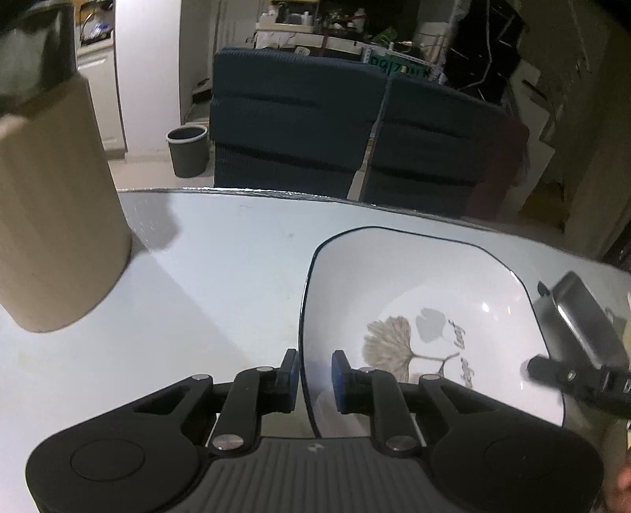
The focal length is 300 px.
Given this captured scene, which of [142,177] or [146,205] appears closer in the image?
[146,205]

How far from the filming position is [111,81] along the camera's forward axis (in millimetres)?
1079

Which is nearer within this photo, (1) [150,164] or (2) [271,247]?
(2) [271,247]

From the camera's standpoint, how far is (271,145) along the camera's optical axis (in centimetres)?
59.9

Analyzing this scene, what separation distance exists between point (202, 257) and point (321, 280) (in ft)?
0.336

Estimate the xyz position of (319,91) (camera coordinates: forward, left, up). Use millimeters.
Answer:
(484, -10, 385)

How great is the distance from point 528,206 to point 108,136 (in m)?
3.058

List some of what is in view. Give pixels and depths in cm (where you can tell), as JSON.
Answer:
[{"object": "steel container", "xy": [584, 316]}, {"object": "beige ribbed canister", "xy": [51, 221]}, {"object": "white plate", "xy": [426, 300], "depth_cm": 20.5}, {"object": "pale table", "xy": [221, 276], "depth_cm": 21.1}]

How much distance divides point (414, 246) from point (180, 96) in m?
1.686

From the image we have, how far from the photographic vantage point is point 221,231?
239mm

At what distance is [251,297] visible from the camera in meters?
0.204

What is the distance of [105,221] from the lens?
0.547 feet

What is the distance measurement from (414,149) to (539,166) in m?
1.711

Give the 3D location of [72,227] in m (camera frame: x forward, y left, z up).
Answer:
(0.134, 0.149, 0.038)

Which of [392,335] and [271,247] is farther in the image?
[271,247]

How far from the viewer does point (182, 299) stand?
0.635 ft

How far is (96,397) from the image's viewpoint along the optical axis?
5.43 inches

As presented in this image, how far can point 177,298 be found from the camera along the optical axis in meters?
0.193
